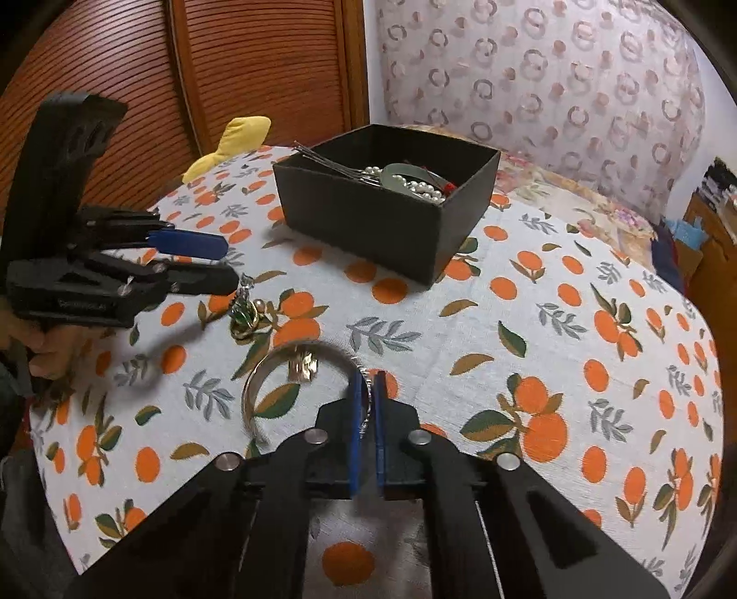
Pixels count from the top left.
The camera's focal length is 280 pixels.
In this image, is the tabletop @ (576, 369) over 180 mm away from the camera?
=> no
In this image, is the surface at (554, 242) over 100 mm away from the camera?
=> yes
In this image, is the surface at (433, 518) over 100 mm away from the camera?
=> no
In this image, is the surface at (514, 419) over 220 mm away from the camera?
=> no
In this image, is the surface at (583, 405) over 70 mm away from the camera?
=> yes
